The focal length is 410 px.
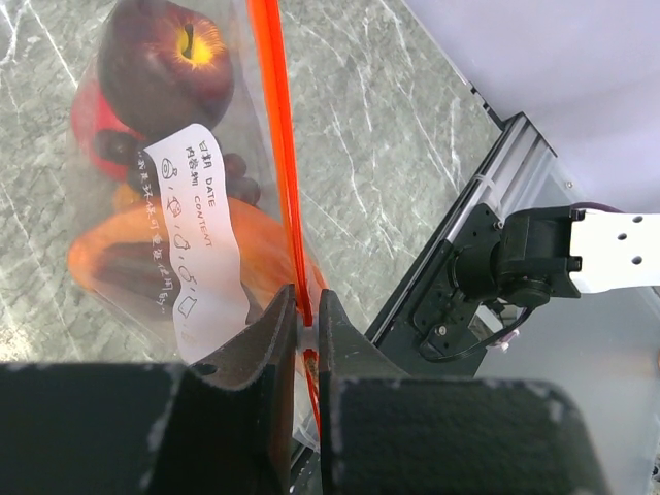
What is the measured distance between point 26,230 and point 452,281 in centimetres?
40.8

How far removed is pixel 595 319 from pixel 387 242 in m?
0.391

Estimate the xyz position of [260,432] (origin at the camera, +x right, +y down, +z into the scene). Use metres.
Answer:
(-0.011, 0.029, 0.063)

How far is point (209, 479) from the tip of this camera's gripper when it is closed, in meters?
0.101

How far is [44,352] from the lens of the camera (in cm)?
29.0

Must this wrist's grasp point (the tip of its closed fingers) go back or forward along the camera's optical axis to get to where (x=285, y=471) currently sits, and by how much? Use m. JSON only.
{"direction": "back", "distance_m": 0.050}

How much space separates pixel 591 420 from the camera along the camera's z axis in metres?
0.561

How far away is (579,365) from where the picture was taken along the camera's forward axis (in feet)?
1.865

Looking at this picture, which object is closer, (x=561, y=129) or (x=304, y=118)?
(x=304, y=118)

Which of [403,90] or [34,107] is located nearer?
[34,107]

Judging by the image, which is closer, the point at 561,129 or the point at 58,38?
the point at 58,38

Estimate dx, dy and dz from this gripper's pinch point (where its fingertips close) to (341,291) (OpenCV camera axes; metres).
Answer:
(0.019, 0.024, 0.264)

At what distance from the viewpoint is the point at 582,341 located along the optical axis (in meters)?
0.582

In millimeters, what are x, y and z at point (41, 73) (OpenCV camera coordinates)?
(-231, -142, 321)

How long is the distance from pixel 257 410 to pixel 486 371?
481 millimetres

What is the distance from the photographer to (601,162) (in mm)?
597

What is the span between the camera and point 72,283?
305mm

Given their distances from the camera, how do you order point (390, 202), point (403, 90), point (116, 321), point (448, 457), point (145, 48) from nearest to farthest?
point (448, 457)
point (145, 48)
point (116, 321)
point (390, 202)
point (403, 90)

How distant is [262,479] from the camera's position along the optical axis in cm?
7.5

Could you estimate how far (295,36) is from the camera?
0.444 meters

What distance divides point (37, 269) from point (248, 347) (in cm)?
28.7

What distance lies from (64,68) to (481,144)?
1.599 ft

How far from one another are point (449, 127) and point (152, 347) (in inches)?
17.33

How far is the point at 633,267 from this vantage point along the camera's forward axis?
0.315 m

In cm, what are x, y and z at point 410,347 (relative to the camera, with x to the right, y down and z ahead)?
(8.9, 10.5, 43.6)

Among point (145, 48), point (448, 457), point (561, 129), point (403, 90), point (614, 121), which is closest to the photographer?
point (448, 457)

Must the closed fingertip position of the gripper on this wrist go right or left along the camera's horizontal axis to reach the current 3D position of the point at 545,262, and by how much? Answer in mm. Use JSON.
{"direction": "right", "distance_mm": 195}
